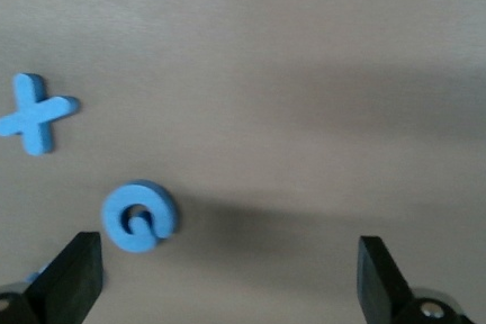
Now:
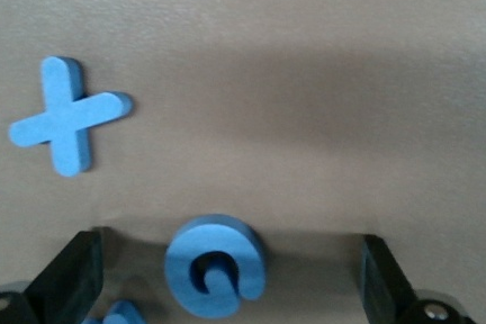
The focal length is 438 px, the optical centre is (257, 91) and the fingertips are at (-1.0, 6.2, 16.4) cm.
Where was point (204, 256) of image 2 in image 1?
[128, 207]
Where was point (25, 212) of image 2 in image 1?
[8, 183]
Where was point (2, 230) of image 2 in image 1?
out of view
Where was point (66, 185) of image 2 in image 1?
[36, 162]
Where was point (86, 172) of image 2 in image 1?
[49, 153]
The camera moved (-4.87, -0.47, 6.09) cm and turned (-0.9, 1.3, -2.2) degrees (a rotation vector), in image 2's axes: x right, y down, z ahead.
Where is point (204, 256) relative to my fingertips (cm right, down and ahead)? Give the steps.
Match in image 1: (128, 207)
Lens distortion: small
Corrected for the turn = (128, 207) rotated by (0.9, -1.3, 2.2) degrees = (113, 195)
Shift in x = 113 − 204 = -91 px
Pixels from centre = 113 − 257 = -144 px
Depth = (focal length × move right − pixels from centre × move ahead) ÷ shift = (438 × (-4.87) − (-144) × 6.09) ÷ (-91) = (-2133.06 − (-876.96)) ÷ (-91) = -1256.1 ÷ (-91) = 13.8 cm
Right of the camera = (x − centre x) × depth ÷ focal length = (204 − 257) × 13.8 ÷ 438 = -1.7 cm
Down from the camera = (y − centre y) × depth ÷ focal length = (256 − 91) × 13.8 ÷ 438 = 5.2 cm
Offset = (right, down, depth) − fingertips = (-1.7, 5.2, 13.8) − (-1.0, 6.2, 16.4) = (-0.7, -1.0, -2.6) cm
Is that point where the fingertips would close? maybe
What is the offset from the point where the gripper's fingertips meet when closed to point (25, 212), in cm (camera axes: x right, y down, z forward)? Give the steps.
Match in image 1: (8, 183)
Lens distortion: small
Corrected for the turn = (8, 183) rotated by (0.9, -1.3, 2.2) degrees = (-8, 167)
Shift in y = 167 − 212 = -45 px
Pixels from centre = 167 − 91 = 76 px
Depth = (focal length × move down − pixels from centre × move ahead) ÷ shift = (438 × (-0.47) − 76 × 6.09) ÷ (-45) = (-205.86 − 462.84) ÷ (-45) = -668.7 ÷ (-45) = 14.9 cm
Right of the camera = (x − centre x) × depth ÷ focal length = (25 − 257) × 14.9 ÷ 438 = -7.9 cm
Down from the camera = (y − centre y) × depth ÷ focal length = (212 − 91) × 14.9 ÷ 438 = 4.1 cm
Offset = (right, down, depth) − fingertips = (-7.9, 4.1, 14.9) − (-1.0, 6.2, 16.4) = (-6.9, -2.1, -1.5) cm
Is that point where the fingertips would close? no
